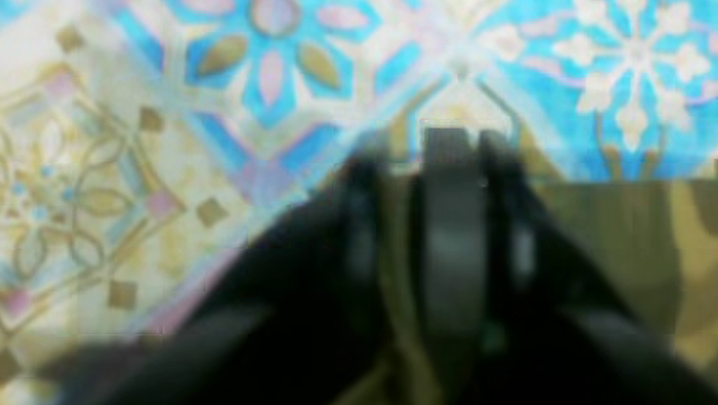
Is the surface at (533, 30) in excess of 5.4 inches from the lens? yes
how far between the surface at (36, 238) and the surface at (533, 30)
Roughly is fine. roughly 7 inches
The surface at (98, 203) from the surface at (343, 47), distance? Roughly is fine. roughly 3 inches
